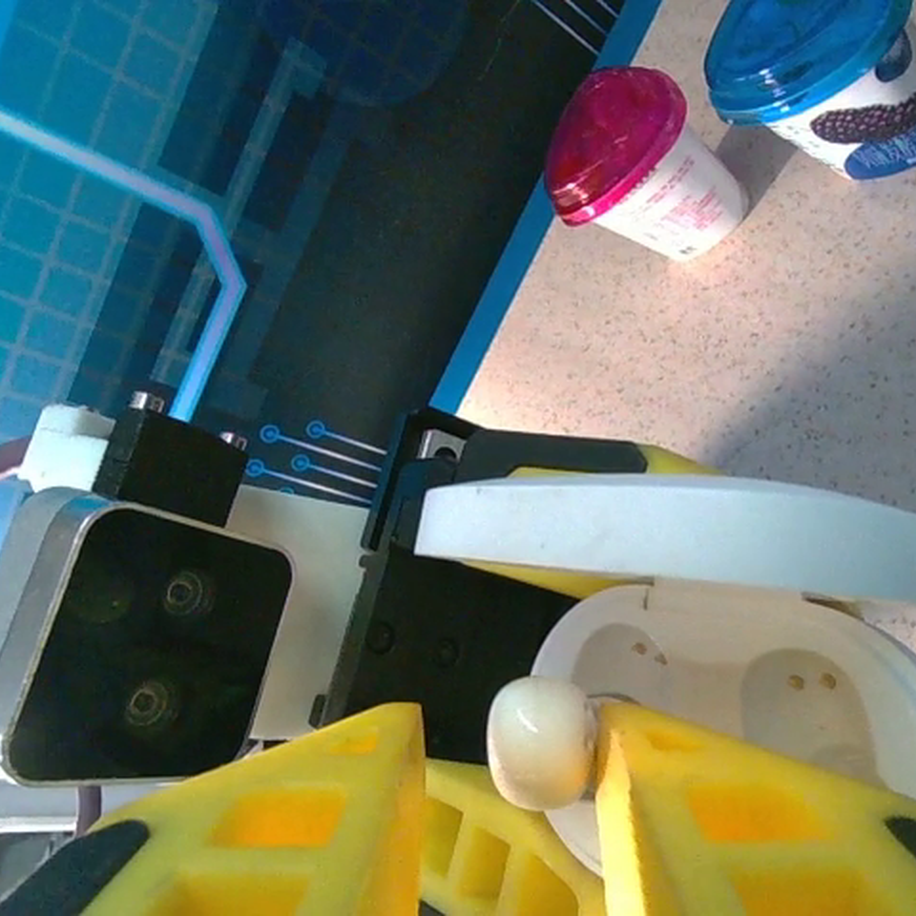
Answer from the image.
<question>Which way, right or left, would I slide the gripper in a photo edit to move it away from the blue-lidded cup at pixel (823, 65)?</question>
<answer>left</answer>
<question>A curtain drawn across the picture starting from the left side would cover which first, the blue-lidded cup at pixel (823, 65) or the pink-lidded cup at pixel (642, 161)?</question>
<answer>the pink-lidded cup</answer>
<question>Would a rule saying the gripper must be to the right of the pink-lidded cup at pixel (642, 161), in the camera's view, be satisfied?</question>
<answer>no</answer>
